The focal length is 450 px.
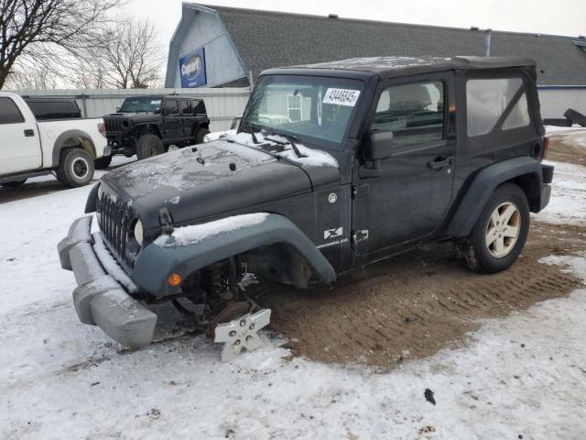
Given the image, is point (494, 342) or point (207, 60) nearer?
point (494, 342)

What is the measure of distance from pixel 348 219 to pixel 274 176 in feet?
2.17

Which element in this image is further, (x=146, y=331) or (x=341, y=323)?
(x=341, y=323)

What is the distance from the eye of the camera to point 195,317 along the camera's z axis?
3.10 m

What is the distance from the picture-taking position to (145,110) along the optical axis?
1298 cm

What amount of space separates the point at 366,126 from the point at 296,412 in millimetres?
1927

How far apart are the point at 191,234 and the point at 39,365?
1512mm

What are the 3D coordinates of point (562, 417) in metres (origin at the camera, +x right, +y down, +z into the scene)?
(1.46, 1.07, 2.44)

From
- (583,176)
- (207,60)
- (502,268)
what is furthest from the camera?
(207,60)

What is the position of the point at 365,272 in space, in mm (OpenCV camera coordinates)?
(699, 506, 4336)

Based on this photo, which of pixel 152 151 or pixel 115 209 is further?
pixel 152 151

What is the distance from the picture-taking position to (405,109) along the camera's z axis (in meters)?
3.45

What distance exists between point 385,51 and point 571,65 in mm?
17116

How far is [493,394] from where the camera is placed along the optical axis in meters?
2.63

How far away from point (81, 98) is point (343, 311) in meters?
15.4

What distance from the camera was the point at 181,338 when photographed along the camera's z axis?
329cm

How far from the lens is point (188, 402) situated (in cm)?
262

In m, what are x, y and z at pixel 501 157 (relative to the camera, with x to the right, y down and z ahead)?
(1.88, -0.56, 4.07)

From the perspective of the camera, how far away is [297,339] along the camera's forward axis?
3.24 meters

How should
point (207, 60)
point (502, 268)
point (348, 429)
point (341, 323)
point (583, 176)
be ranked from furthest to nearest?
point (207, 60), point (583, 176), point (502, 268), point (341, 323), point (348, 429)

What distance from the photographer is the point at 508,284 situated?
4059 millimetres

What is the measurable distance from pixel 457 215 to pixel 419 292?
735 millimetres

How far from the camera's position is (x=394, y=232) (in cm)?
356
